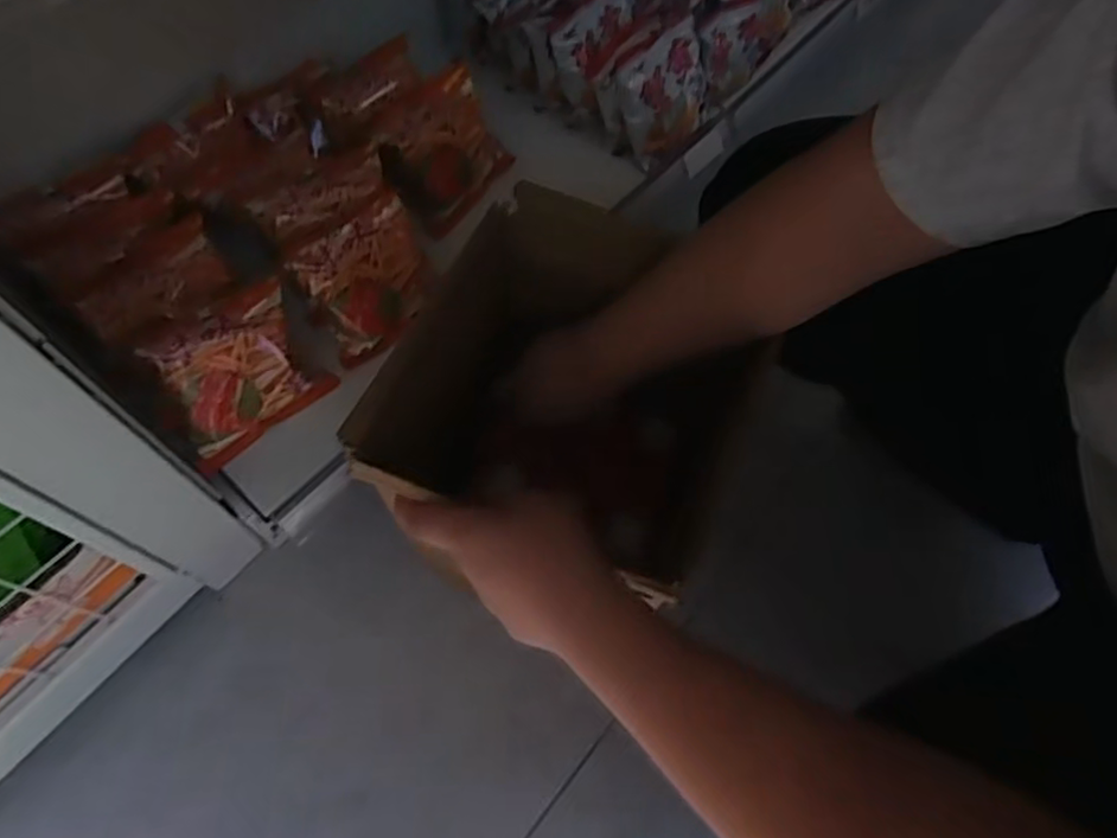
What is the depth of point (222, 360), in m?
0.63
